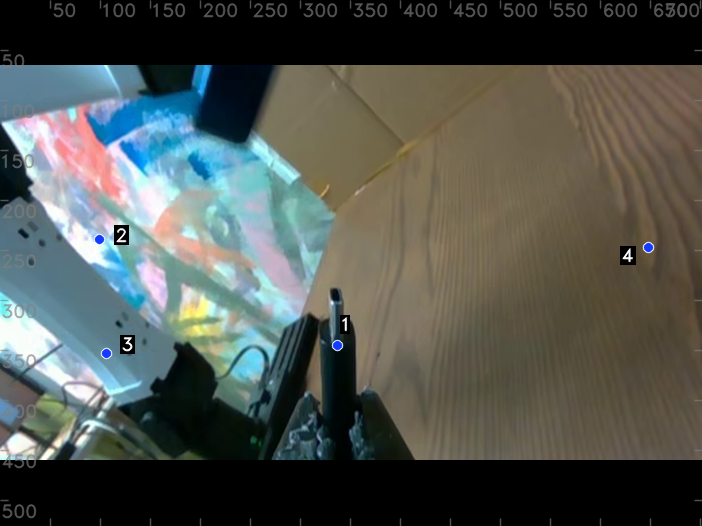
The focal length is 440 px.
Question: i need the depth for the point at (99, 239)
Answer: ~45.1in.

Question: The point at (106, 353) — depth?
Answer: ~14.4in.

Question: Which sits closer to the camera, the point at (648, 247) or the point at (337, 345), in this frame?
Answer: The point at (337, 345).

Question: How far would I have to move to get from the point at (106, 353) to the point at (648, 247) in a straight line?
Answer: ~16.8in.

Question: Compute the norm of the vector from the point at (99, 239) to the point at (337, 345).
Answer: ~49.7in.

